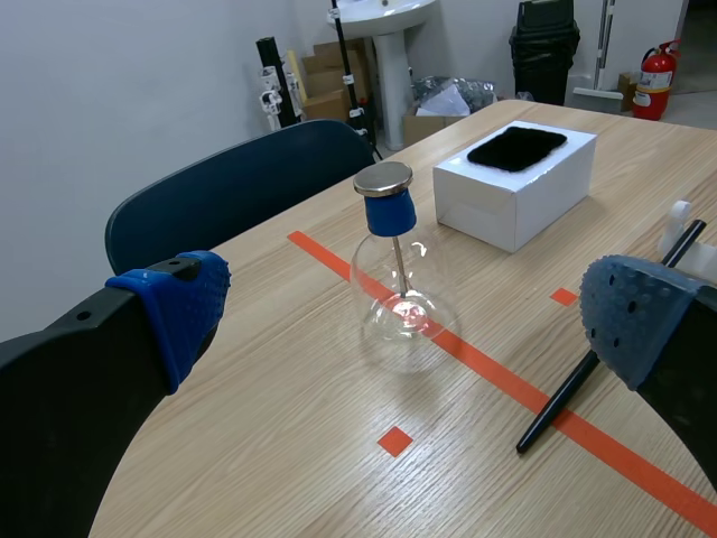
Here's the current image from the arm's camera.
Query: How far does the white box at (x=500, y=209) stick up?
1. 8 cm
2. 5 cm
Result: 1.
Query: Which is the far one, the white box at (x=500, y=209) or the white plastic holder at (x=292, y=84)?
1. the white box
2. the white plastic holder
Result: 2.
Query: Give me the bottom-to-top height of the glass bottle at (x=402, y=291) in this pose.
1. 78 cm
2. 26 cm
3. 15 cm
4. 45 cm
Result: 3.
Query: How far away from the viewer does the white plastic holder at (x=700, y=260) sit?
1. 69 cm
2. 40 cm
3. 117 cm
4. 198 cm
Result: 2.
